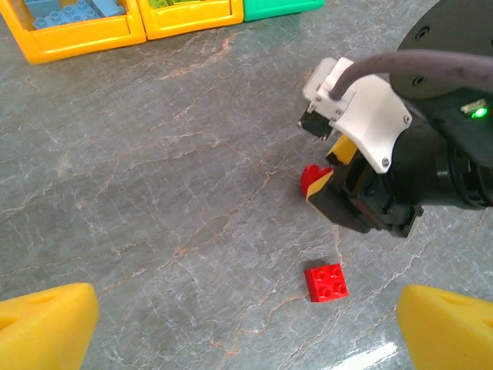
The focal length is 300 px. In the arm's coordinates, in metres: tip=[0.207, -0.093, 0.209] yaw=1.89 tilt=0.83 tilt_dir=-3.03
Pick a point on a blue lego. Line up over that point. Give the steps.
Blue lego: pixel (81, 11)
Spot straight below the gripper: (200, 298)
Gap right in the picture: about -0.147 m
Gap up in the picture: about 0.297 m
Picture right, in the arm's axes = (cos(yaw), sin(yaw)) = (cos(1.89), sin(1.89)) = (-0.314, 0.949)
Picture up, in the arm's axes = (-sin(yaw), cos(yaw)) = (-0.949, -0.314)
Move = gap right * picture right + gap up * picture up = -0.147 * (-0.314, 0.949) + 0.297 * (-0.949, -0.314) = (-0.236, -0.233) m
Target = tip + move = (0.207, -0.093) + (-0.236, -0.233) = (-0.029, -0.326) m
Distance to move = sqrt((-0.236)^2 + (-0.233)^2) = 0.332 m
Lined up to begin with (within 0.02 m)? 0.332 >= 0.02, so no
